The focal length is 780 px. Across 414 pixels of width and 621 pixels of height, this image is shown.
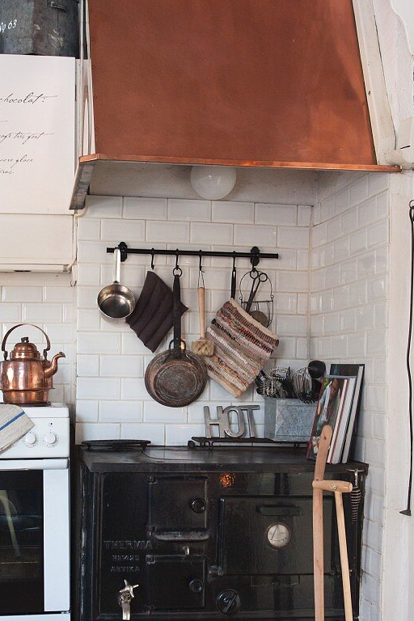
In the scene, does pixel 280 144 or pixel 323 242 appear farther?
pixel 323 242

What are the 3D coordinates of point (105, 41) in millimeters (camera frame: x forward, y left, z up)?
(2500, 321, 848)

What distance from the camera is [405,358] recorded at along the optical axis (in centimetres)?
243

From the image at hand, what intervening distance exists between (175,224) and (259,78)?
0.78 metres

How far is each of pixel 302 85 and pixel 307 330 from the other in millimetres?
1048

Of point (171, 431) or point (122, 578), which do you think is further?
point (171, 431)

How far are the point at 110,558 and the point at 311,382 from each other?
1062mm

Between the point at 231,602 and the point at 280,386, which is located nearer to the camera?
the point at 231,602

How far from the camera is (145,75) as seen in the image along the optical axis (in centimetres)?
248

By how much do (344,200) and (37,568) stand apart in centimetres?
173

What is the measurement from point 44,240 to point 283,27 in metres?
1.16

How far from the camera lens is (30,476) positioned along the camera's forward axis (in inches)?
108

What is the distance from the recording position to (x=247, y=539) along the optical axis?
2.48 m

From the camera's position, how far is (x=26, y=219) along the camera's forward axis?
9.79ft

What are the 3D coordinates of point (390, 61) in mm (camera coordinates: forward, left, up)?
(2513, -575, 779)

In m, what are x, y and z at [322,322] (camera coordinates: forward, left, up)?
(3.10, -0.45, -0.05)

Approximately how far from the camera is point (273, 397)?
10.00ft

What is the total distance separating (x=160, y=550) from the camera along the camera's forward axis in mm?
2462

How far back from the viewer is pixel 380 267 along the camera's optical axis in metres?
2.52

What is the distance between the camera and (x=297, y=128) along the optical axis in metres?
2.53

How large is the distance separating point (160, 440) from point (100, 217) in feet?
2.99
